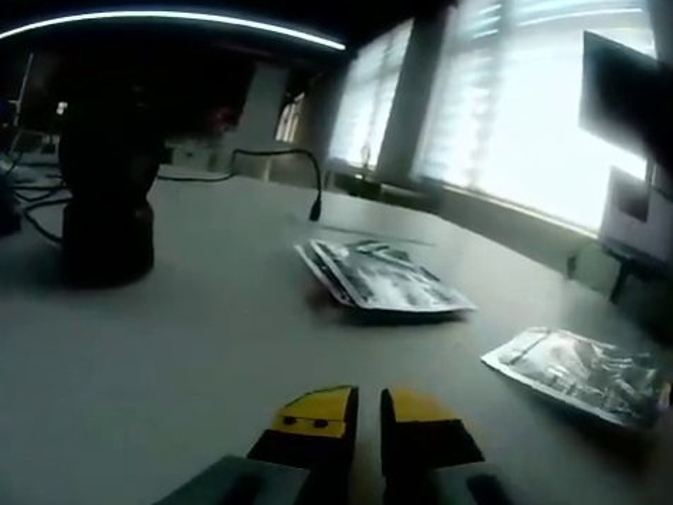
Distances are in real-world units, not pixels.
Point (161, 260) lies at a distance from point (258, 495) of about 27.4 cm.
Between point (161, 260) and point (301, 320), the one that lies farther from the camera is point (161, 260).
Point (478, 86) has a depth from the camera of 158.0 cm.
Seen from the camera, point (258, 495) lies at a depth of 4.9 cm.
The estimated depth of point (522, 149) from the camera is 128.5 cm.
